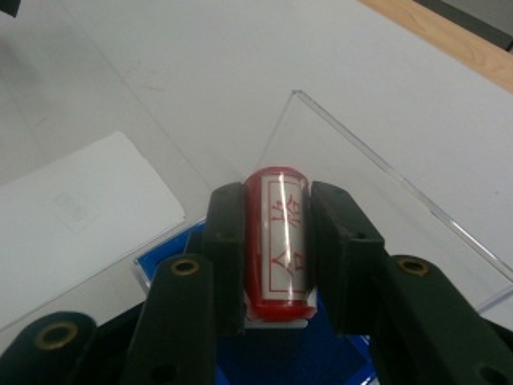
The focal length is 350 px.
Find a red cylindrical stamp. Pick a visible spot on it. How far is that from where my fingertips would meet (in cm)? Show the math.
Where the fingertips would meet: pixel (273, 212), depth ≈ 11.2 cm
Red cylindrical stamp: pixel (279, 241), depth ≈ 8.7 cm
Forward = object depth − fingertip depth = 8.7 − 11.2 = -2.5 cm
Right of the fingertips ≈ 0.0 cm
Down from the fingertips ≈ 0.6 cm
Total distance = √(forward² + right² + down²) = √((-2.5)² + 0.0² + 0.6²) = 2.6 cm
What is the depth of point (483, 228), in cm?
25.2
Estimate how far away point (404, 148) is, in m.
0.29
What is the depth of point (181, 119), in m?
0.30
